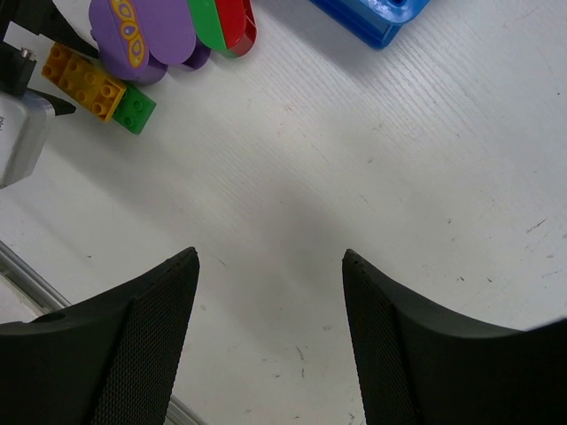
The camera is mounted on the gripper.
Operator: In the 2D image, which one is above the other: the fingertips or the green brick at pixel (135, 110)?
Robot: the green brick at pixel (135, 110)
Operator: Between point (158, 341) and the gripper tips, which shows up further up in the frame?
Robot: the gripper tips
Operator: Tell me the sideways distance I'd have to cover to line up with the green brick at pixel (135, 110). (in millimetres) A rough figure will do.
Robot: 117 to the left
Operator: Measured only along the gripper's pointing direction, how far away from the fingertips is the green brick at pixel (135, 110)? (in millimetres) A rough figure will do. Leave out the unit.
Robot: 165
